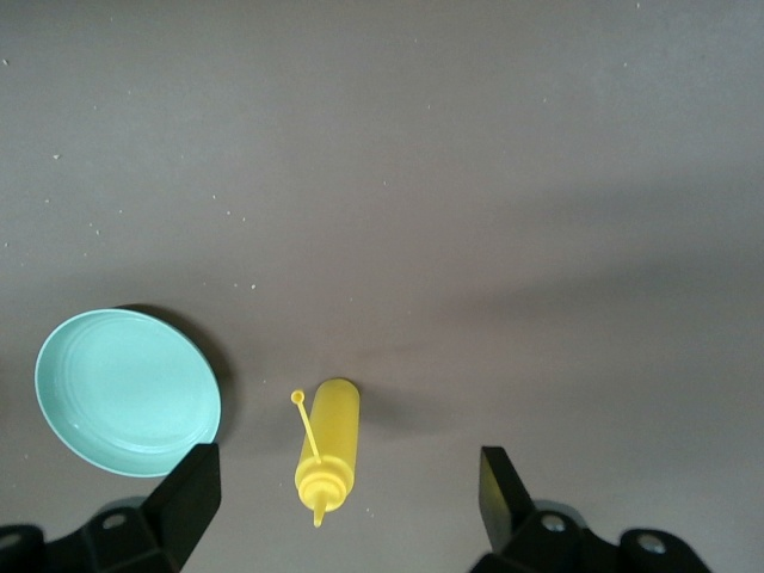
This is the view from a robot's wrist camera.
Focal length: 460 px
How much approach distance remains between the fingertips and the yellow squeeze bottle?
7.2 inches
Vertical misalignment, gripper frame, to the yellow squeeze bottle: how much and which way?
4.3 inches down
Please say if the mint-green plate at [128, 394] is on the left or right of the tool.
left
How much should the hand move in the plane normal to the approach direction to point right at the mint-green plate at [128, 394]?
10.6 inches left, 3.8 inches down
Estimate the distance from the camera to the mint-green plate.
20.0 inches
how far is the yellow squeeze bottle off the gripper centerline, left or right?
1.3 inches left
